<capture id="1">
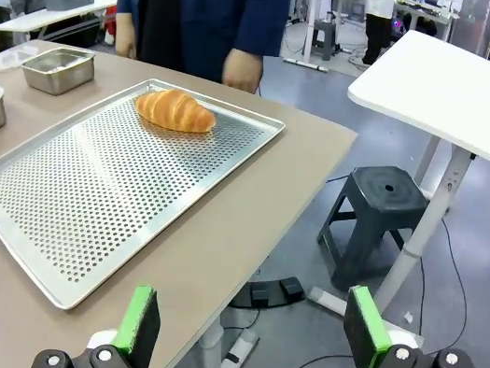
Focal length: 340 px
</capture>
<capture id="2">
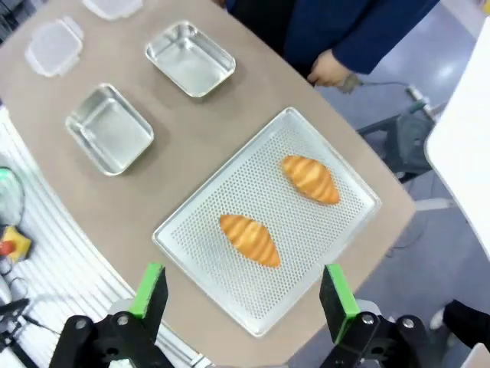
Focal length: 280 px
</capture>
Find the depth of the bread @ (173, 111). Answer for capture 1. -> Roughly 19.0 inches.
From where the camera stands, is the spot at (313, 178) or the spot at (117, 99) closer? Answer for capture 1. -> That would be the spot at (313, 178).
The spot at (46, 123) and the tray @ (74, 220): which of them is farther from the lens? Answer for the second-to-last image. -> Farther: the spot at (46, 123)
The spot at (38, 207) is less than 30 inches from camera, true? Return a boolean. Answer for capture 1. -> True
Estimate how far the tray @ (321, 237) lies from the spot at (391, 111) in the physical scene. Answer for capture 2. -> About 58.5 inches.
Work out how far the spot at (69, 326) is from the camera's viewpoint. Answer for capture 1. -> Around 10.0 inches.
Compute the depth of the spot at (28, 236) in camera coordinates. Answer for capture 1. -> It's roughly 12.8 inches from the lens.
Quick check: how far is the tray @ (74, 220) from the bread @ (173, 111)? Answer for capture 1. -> That's roughly 8.5 inches.
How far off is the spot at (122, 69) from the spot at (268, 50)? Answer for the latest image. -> Straight line: 13.9 inches.
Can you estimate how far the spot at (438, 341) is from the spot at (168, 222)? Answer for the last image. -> ~84.7 inches
